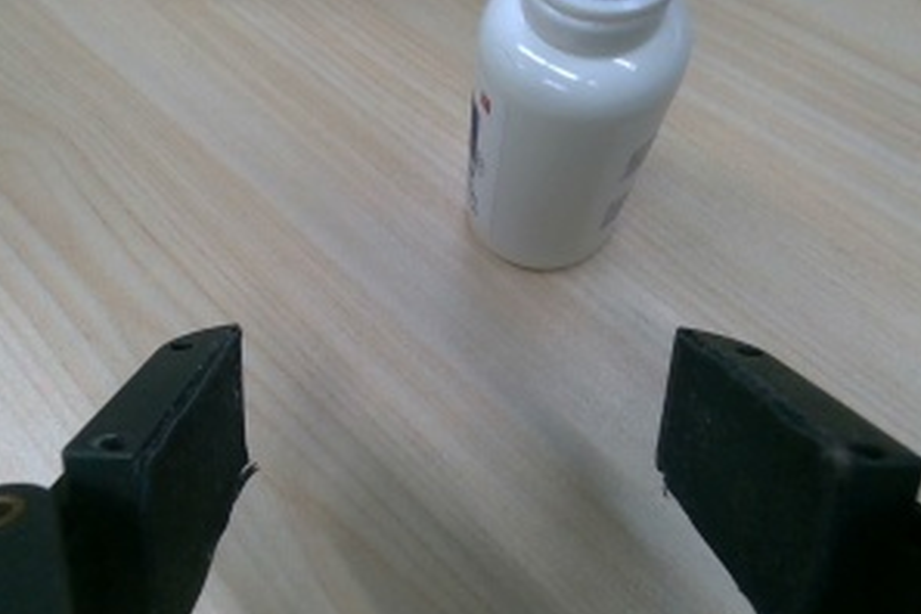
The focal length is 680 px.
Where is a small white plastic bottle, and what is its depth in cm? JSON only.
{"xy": [587, 41], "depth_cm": 8.9}
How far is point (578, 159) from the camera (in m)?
0.104
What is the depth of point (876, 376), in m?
0.126
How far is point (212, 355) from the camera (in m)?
0.085
